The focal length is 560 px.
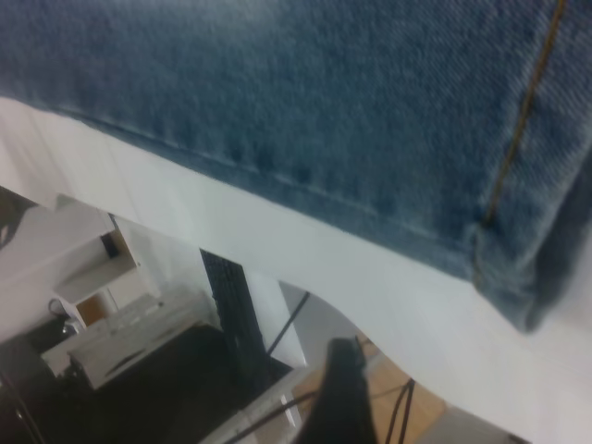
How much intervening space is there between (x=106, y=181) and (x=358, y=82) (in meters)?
0.249

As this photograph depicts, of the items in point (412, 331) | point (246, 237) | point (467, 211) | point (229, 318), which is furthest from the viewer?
point (229, 318)

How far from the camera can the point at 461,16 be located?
4.93 inches

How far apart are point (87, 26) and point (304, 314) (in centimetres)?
93.9

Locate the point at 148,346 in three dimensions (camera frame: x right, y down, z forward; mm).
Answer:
(-340, 286, 1349)

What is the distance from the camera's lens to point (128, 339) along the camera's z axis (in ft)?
4.523

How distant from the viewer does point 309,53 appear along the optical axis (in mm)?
165

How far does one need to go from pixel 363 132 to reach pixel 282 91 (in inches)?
1.31

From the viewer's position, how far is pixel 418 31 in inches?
5.32

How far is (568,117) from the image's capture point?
0.118m

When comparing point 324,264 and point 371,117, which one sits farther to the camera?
point 324,264

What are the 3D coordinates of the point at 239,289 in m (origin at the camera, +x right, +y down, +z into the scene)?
(-0.111, 0.135, 1.203)

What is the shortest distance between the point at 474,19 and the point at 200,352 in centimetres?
127.1

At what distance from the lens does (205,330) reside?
4.556ft

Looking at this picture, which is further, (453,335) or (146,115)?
(146,115)

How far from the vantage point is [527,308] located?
0.150 m

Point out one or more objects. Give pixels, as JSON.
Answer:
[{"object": "dark floor", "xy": [120, 408]}]

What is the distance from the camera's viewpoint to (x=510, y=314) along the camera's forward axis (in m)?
0.154
